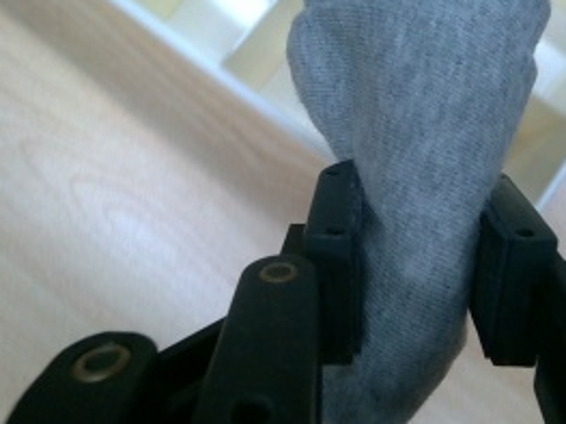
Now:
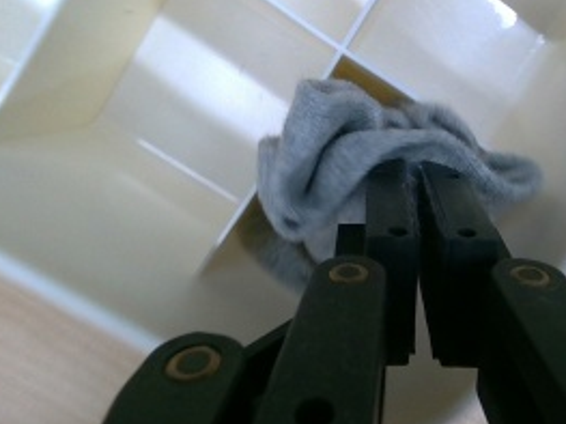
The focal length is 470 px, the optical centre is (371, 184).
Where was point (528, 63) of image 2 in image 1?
[557, 75]
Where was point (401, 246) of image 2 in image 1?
on the gripper
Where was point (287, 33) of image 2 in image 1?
hidden
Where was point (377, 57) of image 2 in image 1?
hidden
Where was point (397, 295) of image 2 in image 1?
on the gripper
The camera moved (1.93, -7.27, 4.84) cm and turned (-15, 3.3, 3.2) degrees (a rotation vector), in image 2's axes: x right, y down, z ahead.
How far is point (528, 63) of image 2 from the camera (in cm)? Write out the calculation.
Same point in image 1: (557, 75)
Lens distortion: small
Without the rotation = (557, 75) rotated by (15, -3.3, -3.2) degrees = (533, -73)
Shift in y = -73 - 63 = -136 px
Pixels from centre = -73 - 184 = -257 px
Depth = (focal length * move down - pixels from centre * move ahead) / shift = (470 * (-7.27) - (-257) * 4.84) / (-136) = (-3416.9 - (-1243.88)) / (-136) = -2173.02 / (-136) = 16.0 cm
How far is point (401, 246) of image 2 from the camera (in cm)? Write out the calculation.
Same point in image 1: it moves with the camera, so can't triangulate
Depth ~ 7.5 cm
